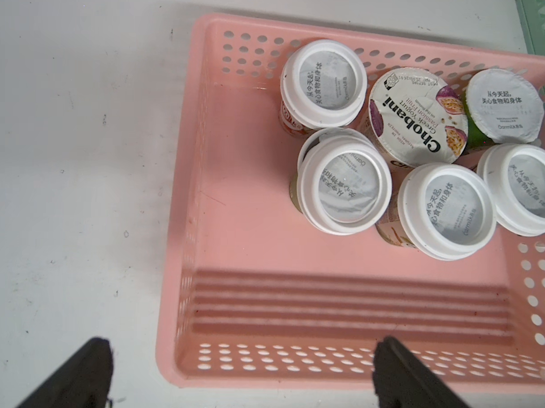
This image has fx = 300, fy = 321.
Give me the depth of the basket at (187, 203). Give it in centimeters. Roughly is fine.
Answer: Depth: 20cm.
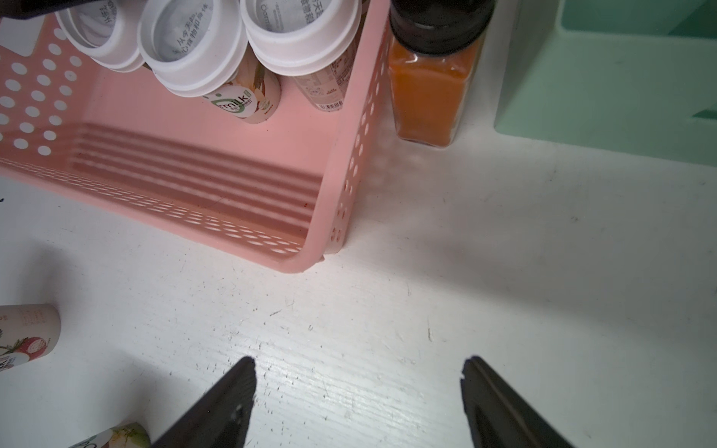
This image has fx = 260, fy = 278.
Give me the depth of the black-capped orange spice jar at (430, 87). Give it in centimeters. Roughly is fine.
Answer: Depth: 13cm.
